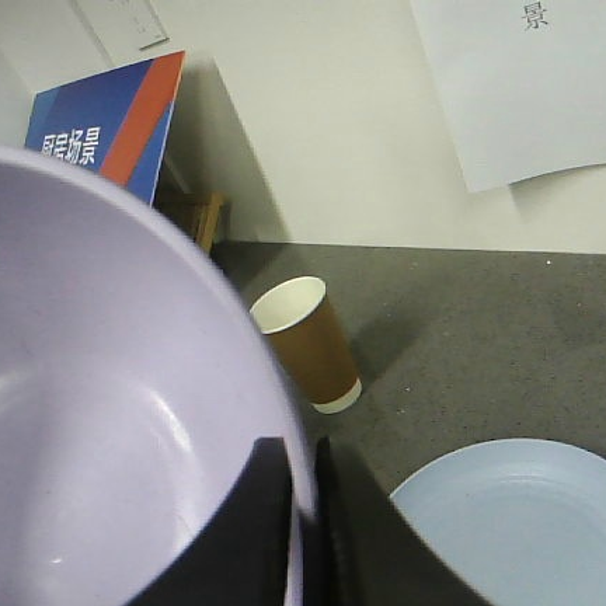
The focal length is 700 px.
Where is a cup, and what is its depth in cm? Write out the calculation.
Pixel: (314, 344)
Endpoints: (280, 284), (343, 408)
Span in the image = √((343 - 280)² + (408 - 284)²) = 139 px
Physical span ≈ 14.7 cm
Depth = focal length × physical span / span in the image = 700 × 14.7 / 139 = 74.0 cm
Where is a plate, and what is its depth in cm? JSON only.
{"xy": [539, 522], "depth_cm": 51.2}
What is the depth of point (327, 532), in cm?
9.2
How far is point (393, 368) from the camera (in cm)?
74.9
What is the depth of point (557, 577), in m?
0.473
